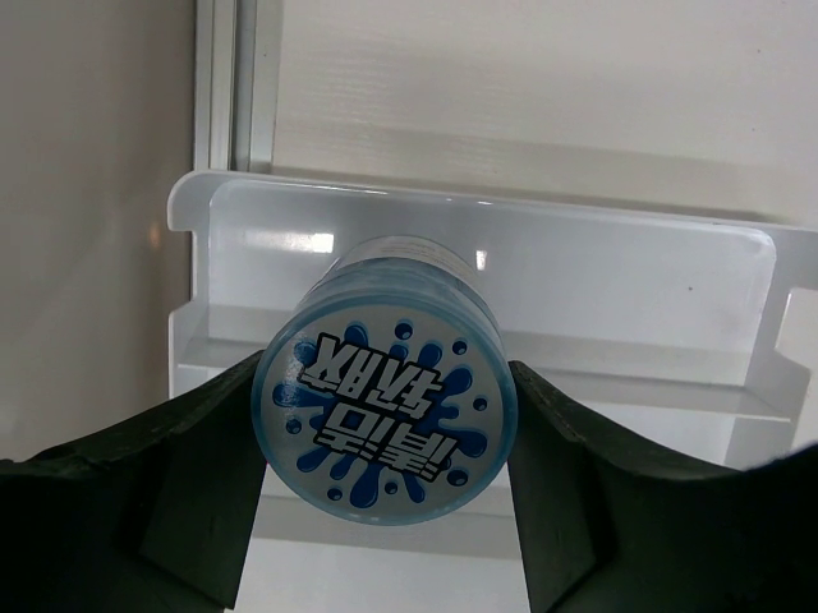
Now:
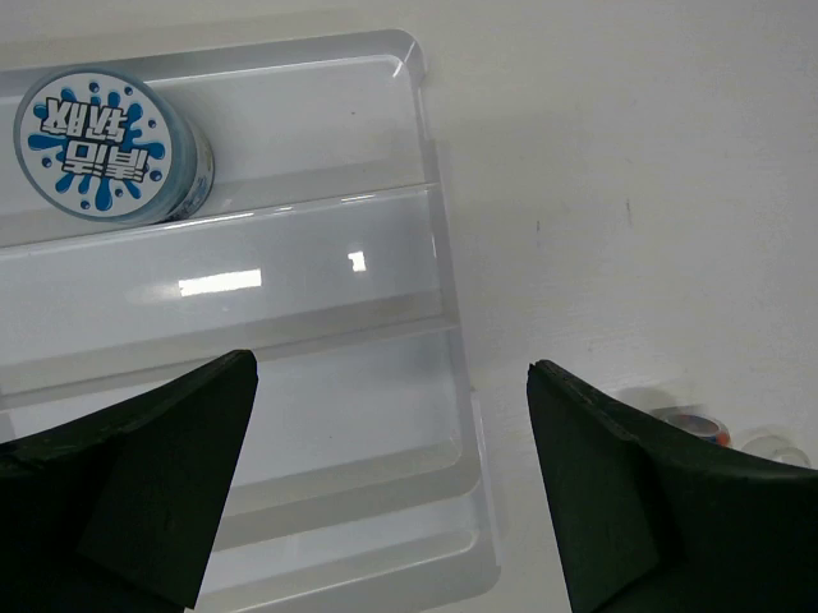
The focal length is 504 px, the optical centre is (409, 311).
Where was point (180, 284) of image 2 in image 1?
hidden
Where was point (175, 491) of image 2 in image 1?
on the gripper
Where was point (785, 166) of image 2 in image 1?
out of view
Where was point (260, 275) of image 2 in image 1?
hidden
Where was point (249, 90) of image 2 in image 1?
[580, 236]
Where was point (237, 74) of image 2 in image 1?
[571, 215]
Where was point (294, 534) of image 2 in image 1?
out of view
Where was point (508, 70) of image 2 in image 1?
out of view
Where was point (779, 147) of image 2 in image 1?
out of view
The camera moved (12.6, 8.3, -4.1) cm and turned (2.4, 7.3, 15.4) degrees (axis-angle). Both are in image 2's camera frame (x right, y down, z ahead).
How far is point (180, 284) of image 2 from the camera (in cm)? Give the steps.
In image 1: hidden, so can't triangulate
Depth by eye: about 28.6 cm
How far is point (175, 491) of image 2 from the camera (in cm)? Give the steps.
In image 1: it moves with the camera, so can't triangulate
Depth by eye: about 10.2 cm
